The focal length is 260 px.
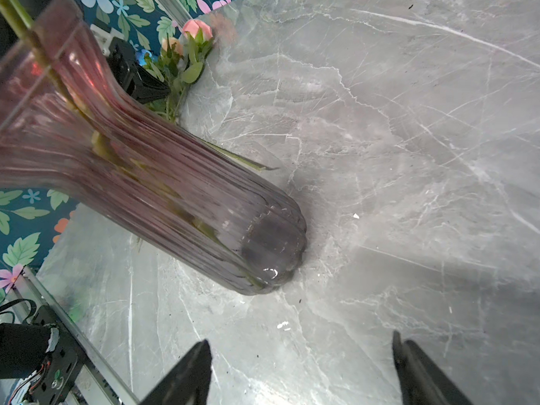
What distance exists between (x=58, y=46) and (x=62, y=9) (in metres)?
0.015

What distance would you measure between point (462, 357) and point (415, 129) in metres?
0.179

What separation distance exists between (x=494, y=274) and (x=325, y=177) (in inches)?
6.36

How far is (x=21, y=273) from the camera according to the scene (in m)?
0.659

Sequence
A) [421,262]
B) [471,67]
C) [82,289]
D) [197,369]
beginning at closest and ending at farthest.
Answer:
[197,369] → [421,262] → [471,67] → [82,289]

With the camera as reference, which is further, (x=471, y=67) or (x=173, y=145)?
(x=471, y=67)

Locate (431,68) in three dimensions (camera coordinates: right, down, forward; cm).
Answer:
(16.8, -12.9, 25.4)

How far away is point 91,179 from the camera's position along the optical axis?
0.460 feet

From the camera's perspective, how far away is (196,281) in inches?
12.47

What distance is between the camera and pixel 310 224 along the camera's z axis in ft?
0.849

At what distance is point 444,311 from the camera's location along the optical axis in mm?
166

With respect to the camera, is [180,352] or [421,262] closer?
[421,262]

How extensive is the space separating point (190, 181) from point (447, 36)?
29.5 cm

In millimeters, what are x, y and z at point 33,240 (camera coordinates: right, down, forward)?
(-550, 86, 673)

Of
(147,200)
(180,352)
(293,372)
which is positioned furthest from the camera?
(180,352)

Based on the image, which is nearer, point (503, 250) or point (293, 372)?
point (503, 250)

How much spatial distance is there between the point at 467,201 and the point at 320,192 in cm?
12.9

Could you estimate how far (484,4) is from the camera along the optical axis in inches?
9.77

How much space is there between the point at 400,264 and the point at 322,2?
422 millimetres

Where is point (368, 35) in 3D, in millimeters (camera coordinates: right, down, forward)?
(130, -202, 328)

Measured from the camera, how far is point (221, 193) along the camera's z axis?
18.0 cm

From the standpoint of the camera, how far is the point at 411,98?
0.828ft

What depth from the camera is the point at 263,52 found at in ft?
1.511
